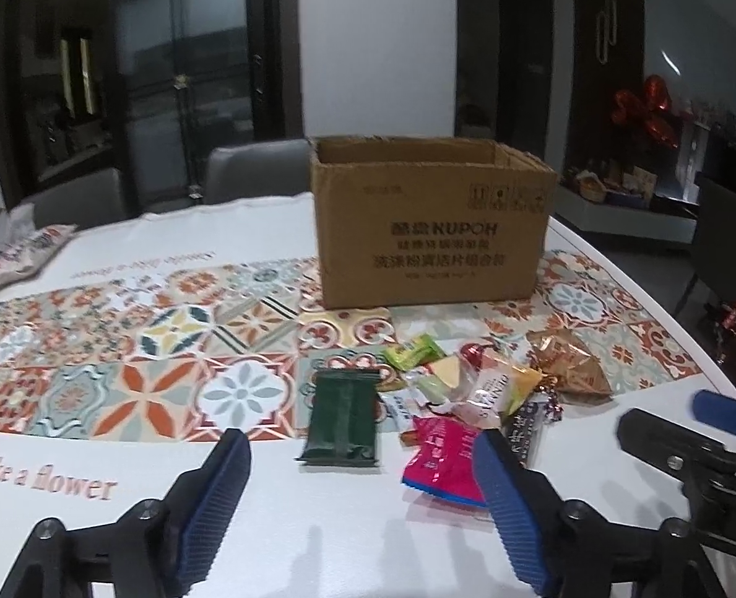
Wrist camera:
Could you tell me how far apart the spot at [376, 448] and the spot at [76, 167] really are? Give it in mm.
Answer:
2587
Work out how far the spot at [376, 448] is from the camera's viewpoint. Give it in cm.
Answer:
24.4
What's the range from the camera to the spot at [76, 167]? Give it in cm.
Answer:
178.3
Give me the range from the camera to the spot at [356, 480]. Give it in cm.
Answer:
22.3
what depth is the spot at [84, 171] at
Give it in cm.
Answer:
188.1
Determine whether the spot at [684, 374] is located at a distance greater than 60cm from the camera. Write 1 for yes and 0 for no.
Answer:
0
